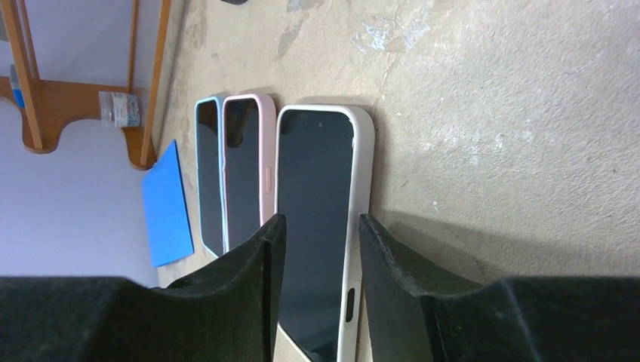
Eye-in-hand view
Are the gripper fingertips closer than 10cm to the phone located at 325,139? Yes
